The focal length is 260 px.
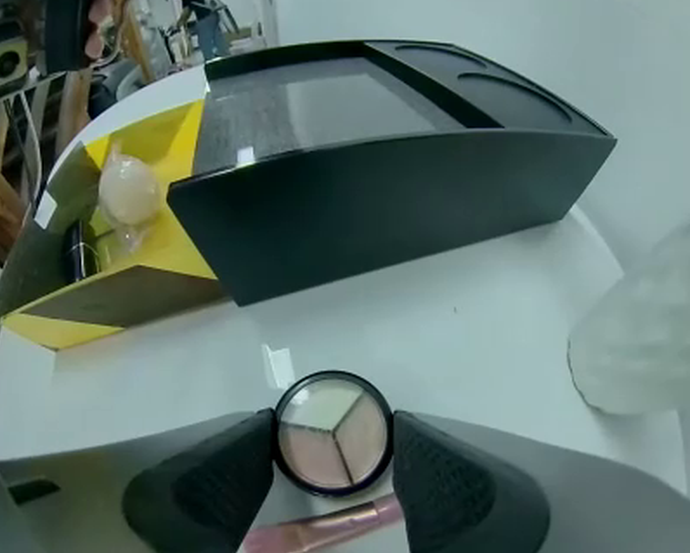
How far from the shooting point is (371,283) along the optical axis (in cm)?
14.9

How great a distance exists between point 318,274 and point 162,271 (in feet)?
0.251

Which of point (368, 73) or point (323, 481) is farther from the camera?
point (368, 73)

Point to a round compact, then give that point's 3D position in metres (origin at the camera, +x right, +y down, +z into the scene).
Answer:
(333, 432), at (-0.004, 0.062, 0.094)

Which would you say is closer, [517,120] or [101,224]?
[517,120]

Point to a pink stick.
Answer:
(319, 527)

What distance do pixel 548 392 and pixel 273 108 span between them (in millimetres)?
226

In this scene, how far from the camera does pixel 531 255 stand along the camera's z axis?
0.163m

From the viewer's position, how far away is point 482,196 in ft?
0.421

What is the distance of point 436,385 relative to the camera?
117 millimetres

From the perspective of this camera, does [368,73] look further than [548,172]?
Yes

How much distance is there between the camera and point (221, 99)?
0.159 m

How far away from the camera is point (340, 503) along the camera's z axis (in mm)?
88

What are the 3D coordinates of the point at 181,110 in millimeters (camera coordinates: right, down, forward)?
(-149, -156, 195)

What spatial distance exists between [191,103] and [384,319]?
9.84 inches

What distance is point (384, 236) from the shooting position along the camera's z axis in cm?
13.0

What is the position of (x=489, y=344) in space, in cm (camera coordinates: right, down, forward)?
(7.8, 3.6, 12.8)

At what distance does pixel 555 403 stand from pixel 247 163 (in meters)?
0.180

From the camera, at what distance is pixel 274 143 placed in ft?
0.382
